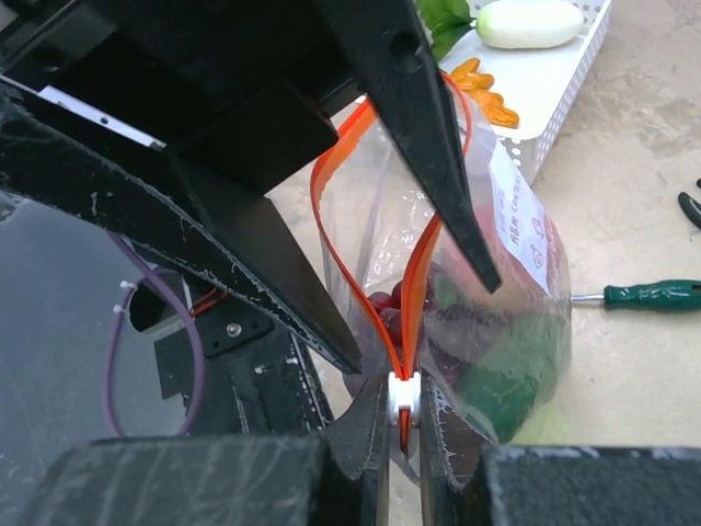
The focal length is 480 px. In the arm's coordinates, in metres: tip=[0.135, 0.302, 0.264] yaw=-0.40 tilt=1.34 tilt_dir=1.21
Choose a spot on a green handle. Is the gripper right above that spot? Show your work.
Green handle: at (674, 295)
Going straight down, the gripper lands at: (406, 386)
Gap right in the picture ≈ 0.183 m
Gap up in the picture ≈ 0.146 m
Picture right, in the arm's axes = (cos(yaw), sin(yaw)) = (cos(-0.40), sin(-0.40)) = (0.921, -0.389)
Picture up, in the arm's axes = (-sin(yaw), cos(yaw)) = (0.389, 0.921)
Move = gap right × picture right + gap up × picture up = 0.183 × (0.921, -0.389) + 0.146 × (0.389, 0.921) = (0.225, 0.063) m
Goal = tip + move = (0.135, 0.302) + (0.225, 0.063) = (0.360, 0.365) m
Length of the move = √(0.225² + 0.063²) = 0.234 m
Lined up (within 0.02 m)? 0.234 ≥ 0.02, so no
